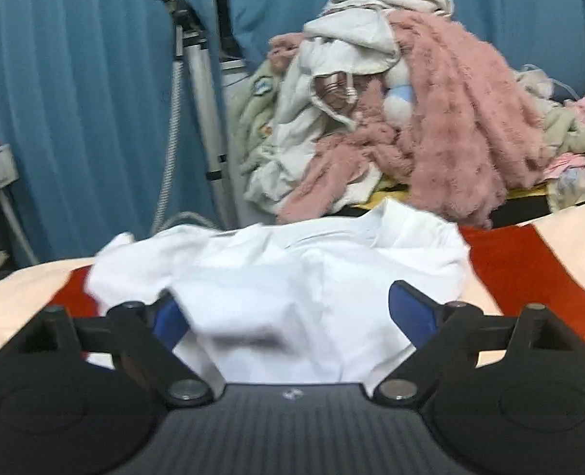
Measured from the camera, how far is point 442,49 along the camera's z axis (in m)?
0.679

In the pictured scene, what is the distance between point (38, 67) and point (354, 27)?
49.75 inches

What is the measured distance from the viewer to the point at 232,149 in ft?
3.773

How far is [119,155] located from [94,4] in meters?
0.624

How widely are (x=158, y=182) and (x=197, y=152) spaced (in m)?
0.291

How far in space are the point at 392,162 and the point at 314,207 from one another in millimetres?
218

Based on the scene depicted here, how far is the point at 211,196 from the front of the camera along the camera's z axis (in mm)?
1215

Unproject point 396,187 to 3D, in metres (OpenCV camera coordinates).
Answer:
(0.260, -0.124, 0.867)

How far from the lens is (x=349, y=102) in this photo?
800 mm

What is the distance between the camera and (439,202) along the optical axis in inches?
28.09

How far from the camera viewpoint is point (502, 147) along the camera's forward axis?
2.362 ft

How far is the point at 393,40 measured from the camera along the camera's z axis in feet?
2.401

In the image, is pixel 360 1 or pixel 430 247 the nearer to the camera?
pixel 430 247

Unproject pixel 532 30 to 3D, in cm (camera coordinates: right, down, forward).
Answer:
(105.1, -86.8, 110.3)

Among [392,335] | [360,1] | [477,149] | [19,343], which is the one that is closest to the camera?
[19,343]

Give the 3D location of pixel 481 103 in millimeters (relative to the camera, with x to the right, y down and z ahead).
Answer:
(437, -300, 701)

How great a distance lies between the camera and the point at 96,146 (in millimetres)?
1255

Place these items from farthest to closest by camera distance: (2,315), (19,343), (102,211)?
(102,211) > (2,315) > (19,343)

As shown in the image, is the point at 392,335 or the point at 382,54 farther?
the point at 382,54

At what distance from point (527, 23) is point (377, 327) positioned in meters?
1.618

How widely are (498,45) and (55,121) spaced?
1.866 m

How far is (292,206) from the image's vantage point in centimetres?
88.5

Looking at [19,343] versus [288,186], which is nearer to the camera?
[19,343]
